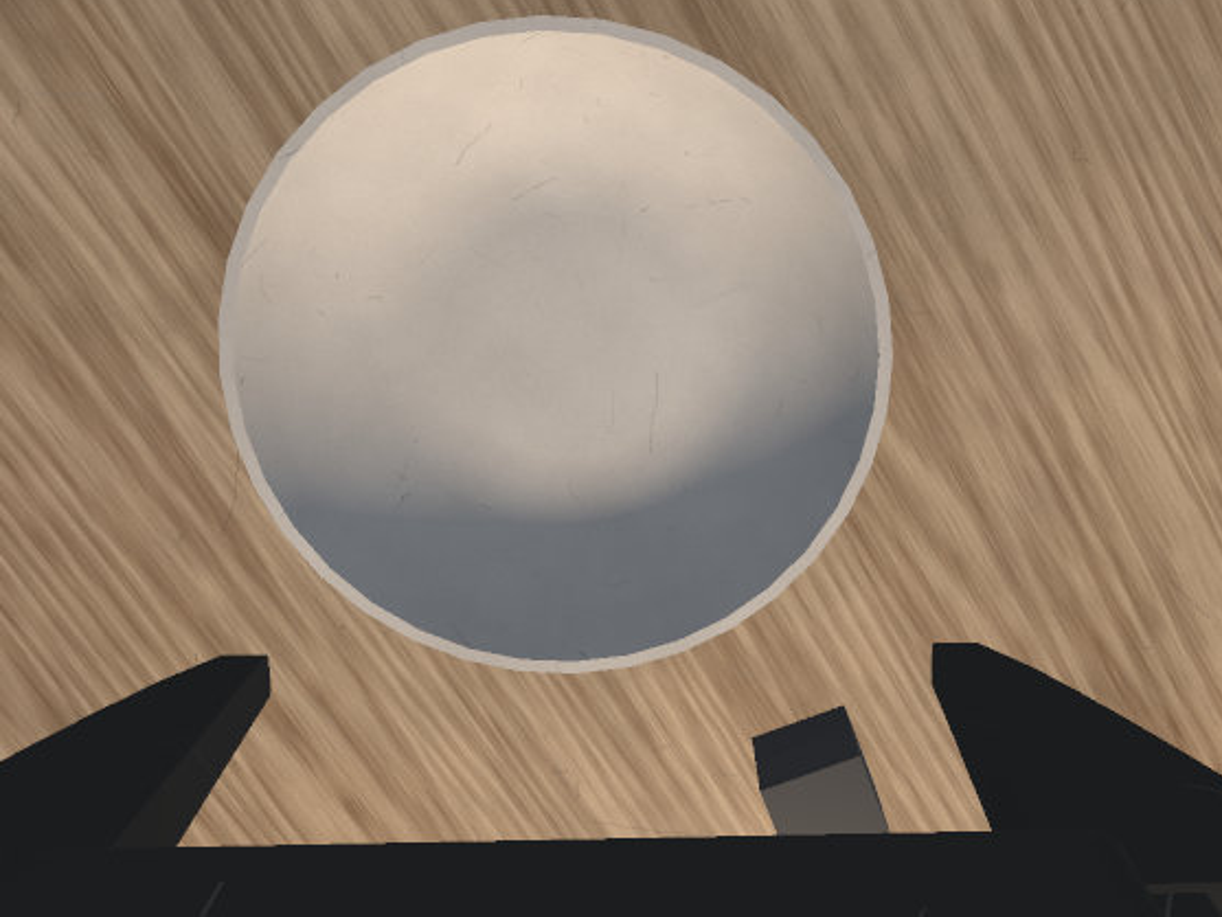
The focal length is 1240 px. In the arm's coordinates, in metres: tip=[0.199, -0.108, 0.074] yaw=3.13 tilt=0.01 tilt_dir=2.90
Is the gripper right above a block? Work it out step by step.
Block: pixel (817, 777)
Where the gripper would land: (627, 395)
Error right in the image ~ 0.045 m
Error up in the image ~ -0.092 m
Image right, in the arm's axes = (cos(yaw), sin(yaw)) = (cos(3.13), sin(3.13)) = (-1.000, 0.012)
Image up, in the arm's axes = (-sin(yaw), cos(yaw)) = (-0.012, -1.000)
Move = error right * image right + error up * image up = 0.045 * (-1.000, 0.012) + (-0.092) * (-0.012, -1.000) = (-0.044, 0.093) m
Target = tip + move = (0.199, -0.108) + (-0.044, 0.093) = (0.155, -0.015) m
Distance to move = sqrt((-0.044)**2 + 0.093**2) = 0.103 m
Lined up (within 0.02 m)? 0.103 >= 0.02, so no
